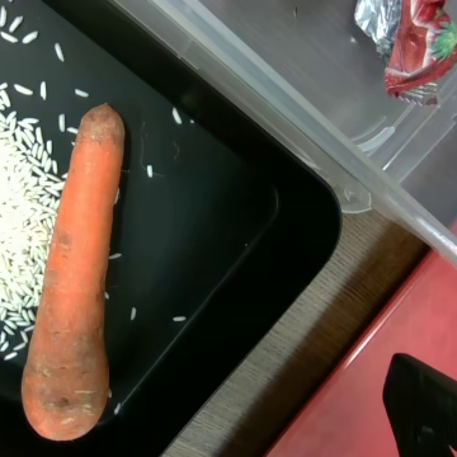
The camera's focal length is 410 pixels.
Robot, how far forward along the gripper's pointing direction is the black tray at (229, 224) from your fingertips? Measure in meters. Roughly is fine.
0.11
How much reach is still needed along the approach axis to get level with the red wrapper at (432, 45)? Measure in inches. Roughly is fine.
4
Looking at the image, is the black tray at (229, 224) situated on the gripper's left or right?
right
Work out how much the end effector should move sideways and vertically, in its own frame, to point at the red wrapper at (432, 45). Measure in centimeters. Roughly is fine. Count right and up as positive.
(+9, +7)
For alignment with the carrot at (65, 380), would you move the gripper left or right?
left
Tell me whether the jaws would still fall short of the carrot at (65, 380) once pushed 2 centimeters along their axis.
yep
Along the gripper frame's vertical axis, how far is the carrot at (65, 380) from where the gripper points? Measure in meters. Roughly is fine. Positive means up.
-0.06
